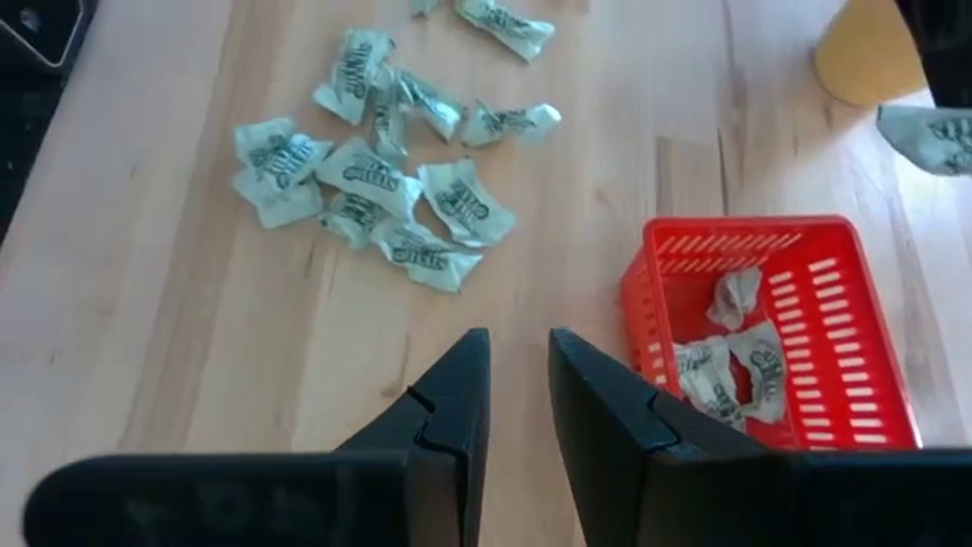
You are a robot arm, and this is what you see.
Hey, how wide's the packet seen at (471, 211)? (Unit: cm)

~2.7 centimeters

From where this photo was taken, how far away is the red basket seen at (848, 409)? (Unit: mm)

~236 millimeters

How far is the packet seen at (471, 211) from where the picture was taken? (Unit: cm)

~25.9 centimeters

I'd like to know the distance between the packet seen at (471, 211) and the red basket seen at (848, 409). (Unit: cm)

~20.8 centimeters

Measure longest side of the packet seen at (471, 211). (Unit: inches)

~2.1 inches

